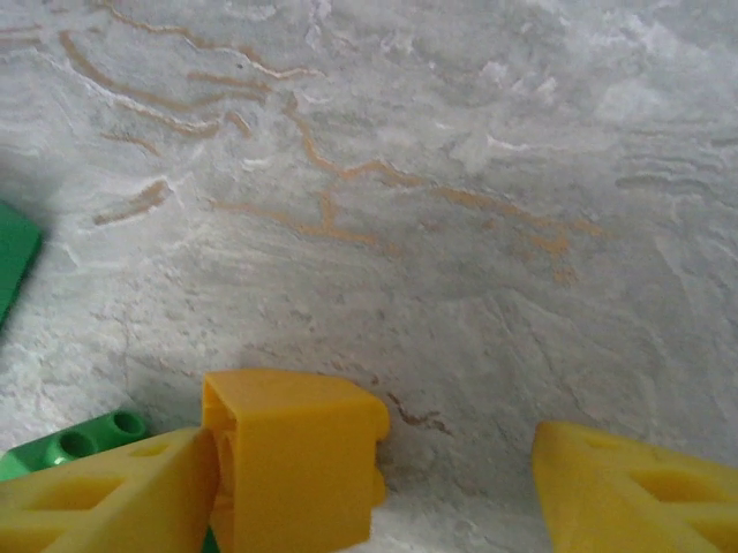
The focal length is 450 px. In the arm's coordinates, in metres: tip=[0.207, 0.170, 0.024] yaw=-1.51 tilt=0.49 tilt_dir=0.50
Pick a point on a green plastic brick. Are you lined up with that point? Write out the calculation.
Green plastic brick: at (19, 233)
Where the gripper would land: (375, 447)
Error right in the picture ≈ -0.090 m
Error up in the picture ≈ 0.049 m
Picture right, in the arm's axes = (cos(yaw), sin(yaw)) = (cos(-1.51), sin(-1.51)) = (0.061, -0.998)
Picture up, in the arm's axes = (-sin(yaw), cos(yaw)) = (0.998, 0.061)
Move = error right × picture right + error up × picture up = -0.090 × (0.061, -0.998) + 0.049 × (0.998, 0.061) = (0.043, 0.093) m
Goal = tip + move = (0.207, 0.170) + (0.043, 0.093) = (0.250, 0.263) m
Length of the move = √(0.043² + 0.093²) = 0.102 m
Lined up (within 0.02 m)? 0.102 ≥ 0.02, so no
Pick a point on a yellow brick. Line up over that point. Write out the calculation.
Yellow brick: at (298, 434)
Where the gripper would land: (375, 447)
Error right in the picture ≈ -0.011 m
Error up in the picture ≈ 0.007 m
Picture right, in the arm's axes = (cos(yaw), sin(yaw)) = (cos(-1.51), sin(-1.51)) = (0.061, -0.998)
Picture up, in the arm's axes = (-sin(yaw), cos(yaw)) = (0.998, 0.061)
Move = error right × picture right + error up × picture up = -0.011 × (0.061, -0.998) + 0.007 × (0.998, 0.061) = (0.006, 0.011) m
Goal = tip + move = (0.207, 0.170) + (0.006, 0.011) = (0.213, 0.181) m
Length of the move = √(0.006² + 0.011²) = 0.013 m
Lined up to begin with (within 0.02 m)? 0.013 < 0.02, so yes
